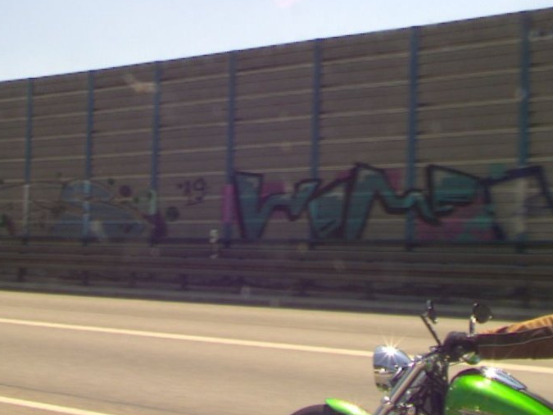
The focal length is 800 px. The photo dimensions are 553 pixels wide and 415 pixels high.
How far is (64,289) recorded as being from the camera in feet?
54.8

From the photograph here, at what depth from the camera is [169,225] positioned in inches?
706

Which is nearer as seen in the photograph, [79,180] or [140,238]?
[140,238]

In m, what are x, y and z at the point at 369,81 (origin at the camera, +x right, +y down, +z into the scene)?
(1.79, -2.35, 15.83)

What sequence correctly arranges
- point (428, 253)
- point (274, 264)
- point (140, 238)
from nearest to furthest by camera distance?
point (428, 253) → point (274, 264) → point (140, 238)

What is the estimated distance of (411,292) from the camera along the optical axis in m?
14.9

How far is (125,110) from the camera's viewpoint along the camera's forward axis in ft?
61.4

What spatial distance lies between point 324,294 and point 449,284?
2.71 metres

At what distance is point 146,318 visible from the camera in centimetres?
1214

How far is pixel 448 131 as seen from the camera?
15070 mm

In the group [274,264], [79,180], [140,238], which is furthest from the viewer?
[79,180]

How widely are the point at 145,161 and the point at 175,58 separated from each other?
2.36 metres

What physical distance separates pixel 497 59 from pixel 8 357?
32.9 ft

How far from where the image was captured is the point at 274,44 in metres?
16.9

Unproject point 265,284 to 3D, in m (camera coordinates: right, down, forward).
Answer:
(-0.27, 1.53, 16.72)

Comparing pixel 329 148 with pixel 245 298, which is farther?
pixel 329 148

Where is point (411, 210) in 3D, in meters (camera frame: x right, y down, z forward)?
(2.49, 0.05, 15.23)

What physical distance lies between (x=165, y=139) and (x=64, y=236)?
3.58 m

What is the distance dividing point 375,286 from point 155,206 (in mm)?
5511

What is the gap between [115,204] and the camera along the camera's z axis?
18735 mm

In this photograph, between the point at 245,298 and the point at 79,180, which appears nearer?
the point at 245,298

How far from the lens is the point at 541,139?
1425 centimetres

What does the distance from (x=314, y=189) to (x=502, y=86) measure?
13.2 ft
